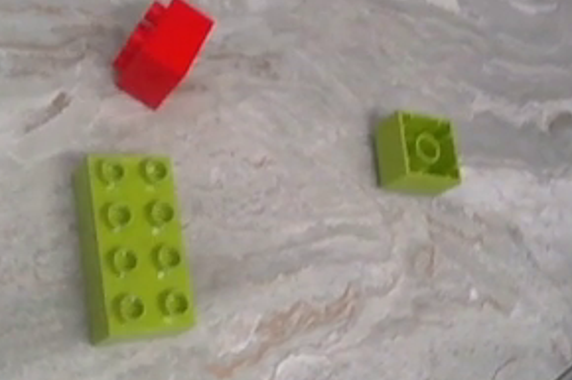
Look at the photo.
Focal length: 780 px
- Please check if the lime green lego at <127, 199>'s width goes beyond 5.8 cm.
[A] No [B] Yes
- A
- For real, which is bigger: the lime green lego at <127, 199> or the red lego at <158, 56>?
[A] the lime green lego [B] the red lego
- A
- Before I do anything, I need to know how wide the red lego at <158, 56> is. I need it in cm.
- 2.5 cm
- Camera-to-lime green lego at <127, 199> range?
[A] 27.1 cm [B] 17.4 cm [C] 42.3 cm
- A
